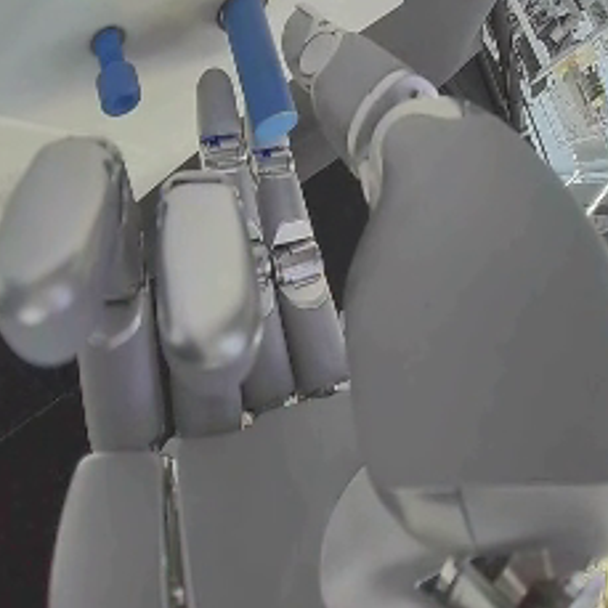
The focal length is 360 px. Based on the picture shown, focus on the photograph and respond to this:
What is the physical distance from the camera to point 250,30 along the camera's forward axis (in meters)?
0.108

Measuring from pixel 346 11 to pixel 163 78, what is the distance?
4.14 inches

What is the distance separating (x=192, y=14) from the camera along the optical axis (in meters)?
0.107

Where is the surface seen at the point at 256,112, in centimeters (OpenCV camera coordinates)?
(-1.8, -5.2, 11.6)

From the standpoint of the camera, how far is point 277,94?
0.112m

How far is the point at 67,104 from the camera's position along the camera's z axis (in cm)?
11.1

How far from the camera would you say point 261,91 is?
0.370 feet

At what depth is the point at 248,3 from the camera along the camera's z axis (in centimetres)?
10.7

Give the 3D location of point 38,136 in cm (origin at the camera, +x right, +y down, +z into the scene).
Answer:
(-10.8, -4.5, 11.7)

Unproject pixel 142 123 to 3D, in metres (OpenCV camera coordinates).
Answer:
(-0.080, -0.065, 0.156)

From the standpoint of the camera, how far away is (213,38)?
12.6cm

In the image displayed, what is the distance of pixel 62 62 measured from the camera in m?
0.092

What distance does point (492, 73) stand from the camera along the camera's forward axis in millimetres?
576
